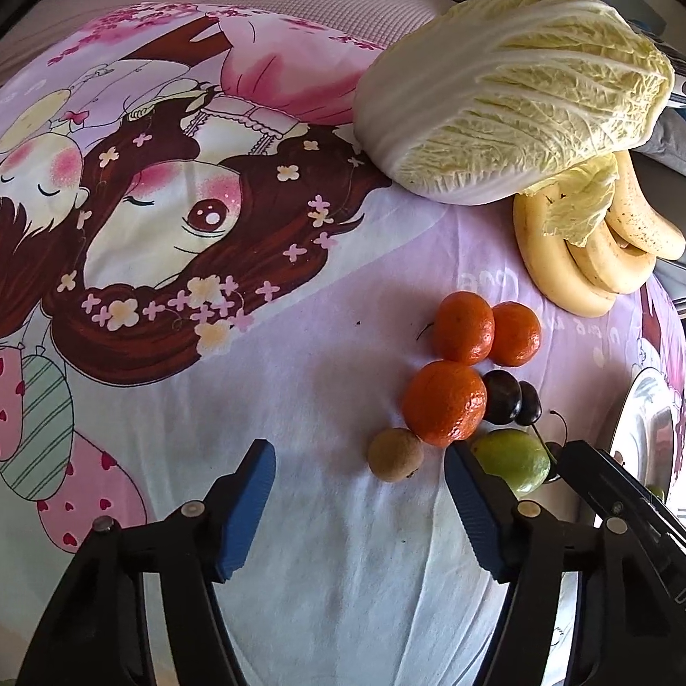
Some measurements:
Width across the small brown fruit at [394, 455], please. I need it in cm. 2.5 cm
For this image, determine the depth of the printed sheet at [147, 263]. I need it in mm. 126 mm
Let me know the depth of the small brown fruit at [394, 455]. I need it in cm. 13.7 cm
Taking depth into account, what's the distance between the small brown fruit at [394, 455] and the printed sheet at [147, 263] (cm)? 14.7 cm
